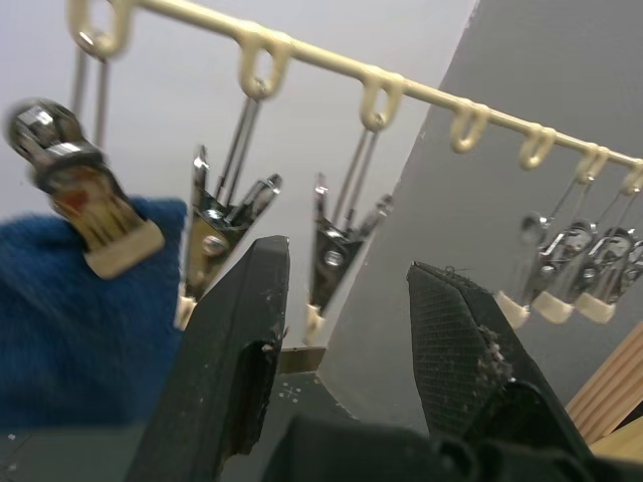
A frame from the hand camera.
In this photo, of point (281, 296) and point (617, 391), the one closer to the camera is point (281, 296).
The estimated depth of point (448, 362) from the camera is 7.6 cm.
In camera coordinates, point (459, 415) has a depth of 6.9 cm.
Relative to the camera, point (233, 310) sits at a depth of 6.8 cm.
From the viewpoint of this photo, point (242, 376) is 6.2 cm away.
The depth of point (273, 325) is 6.7 cm.
